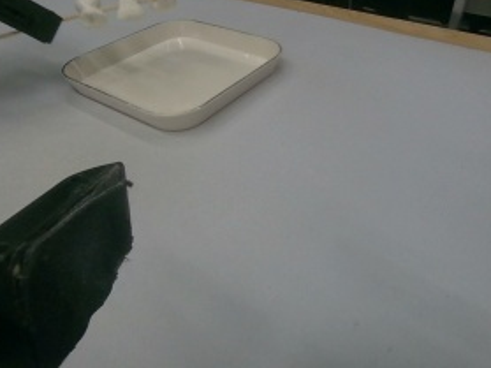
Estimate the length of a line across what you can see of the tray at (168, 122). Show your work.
True span ≈ 15.6 cm
Edge pixels: (104, 103), (265, 39)
Span in pixels = √((265 - 104)² + (103 - 39)²) = 173 px
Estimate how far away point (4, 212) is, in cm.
22.1
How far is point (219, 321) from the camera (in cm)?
17.0
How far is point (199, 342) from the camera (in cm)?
16.3
